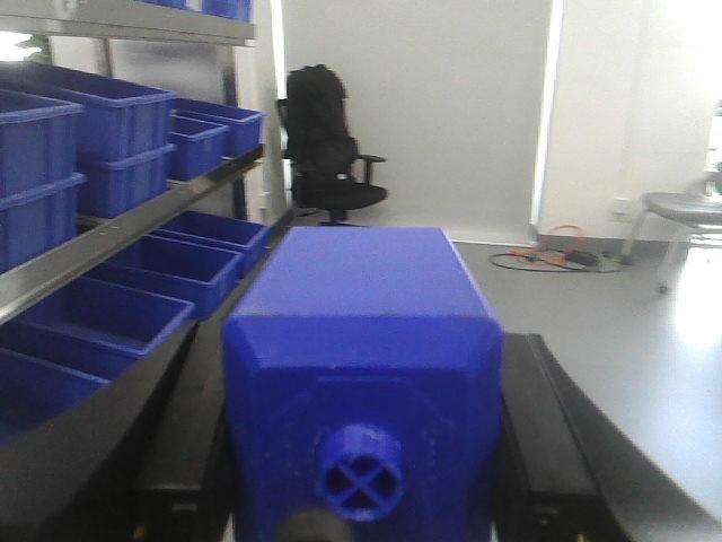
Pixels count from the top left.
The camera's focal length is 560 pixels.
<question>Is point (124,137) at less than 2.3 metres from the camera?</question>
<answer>Yes</answer>
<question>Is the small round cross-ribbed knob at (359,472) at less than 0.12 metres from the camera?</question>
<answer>Yes</answer>
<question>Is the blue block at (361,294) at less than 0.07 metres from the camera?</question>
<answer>No</answer>
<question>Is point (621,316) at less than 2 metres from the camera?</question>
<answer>No</answer>
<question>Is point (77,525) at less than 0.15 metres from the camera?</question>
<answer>Yes</answer>
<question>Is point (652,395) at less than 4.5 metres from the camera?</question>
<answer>Yes</answer>
